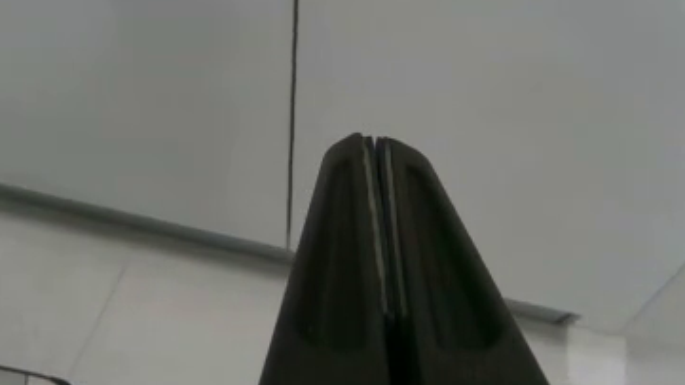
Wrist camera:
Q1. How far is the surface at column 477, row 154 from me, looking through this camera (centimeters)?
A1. 57.6 cm

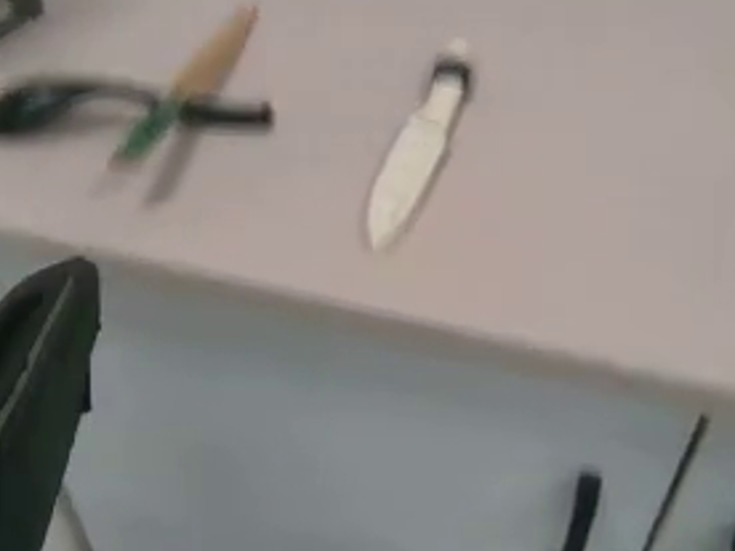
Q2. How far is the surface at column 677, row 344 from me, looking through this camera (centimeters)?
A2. 41.2 cm

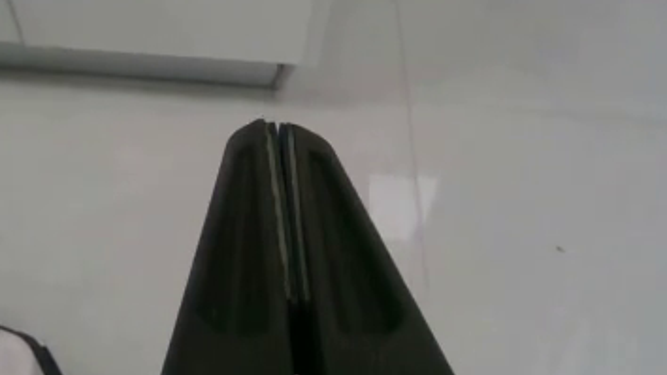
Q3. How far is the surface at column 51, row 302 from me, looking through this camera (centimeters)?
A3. 72.7 cm

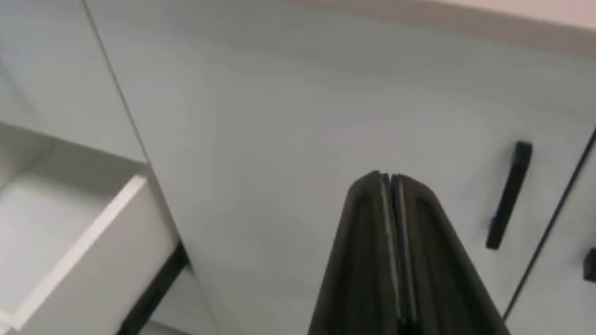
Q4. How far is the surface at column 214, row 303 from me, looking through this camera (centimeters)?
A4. 75.9 cm

